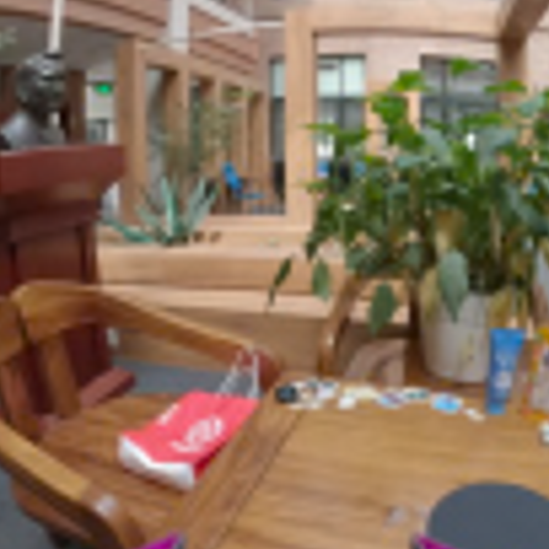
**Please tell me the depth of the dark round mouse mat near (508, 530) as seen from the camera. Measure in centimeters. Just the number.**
47.8

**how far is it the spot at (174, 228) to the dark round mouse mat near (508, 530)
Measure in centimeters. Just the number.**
307.1

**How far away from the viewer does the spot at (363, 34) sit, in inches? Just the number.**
184.3

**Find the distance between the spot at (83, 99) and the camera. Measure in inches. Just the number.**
254.8

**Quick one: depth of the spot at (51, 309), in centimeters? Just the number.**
110.4

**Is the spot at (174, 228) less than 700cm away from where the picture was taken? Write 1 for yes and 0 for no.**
1

